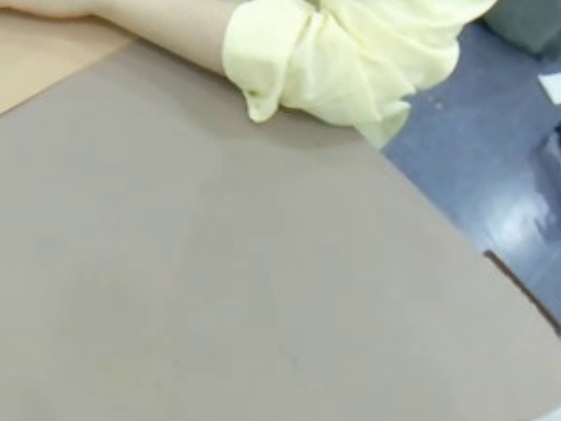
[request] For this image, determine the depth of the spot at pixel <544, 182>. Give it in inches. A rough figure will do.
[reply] 77 in
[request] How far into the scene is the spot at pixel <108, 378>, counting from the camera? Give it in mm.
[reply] 466 mm
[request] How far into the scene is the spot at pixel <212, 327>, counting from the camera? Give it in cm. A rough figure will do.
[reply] 50 cm
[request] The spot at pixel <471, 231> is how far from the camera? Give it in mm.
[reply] 1781 mm
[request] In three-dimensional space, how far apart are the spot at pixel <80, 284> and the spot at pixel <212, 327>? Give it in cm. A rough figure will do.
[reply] 10 cm
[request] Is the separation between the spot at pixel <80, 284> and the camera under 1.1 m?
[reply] yes
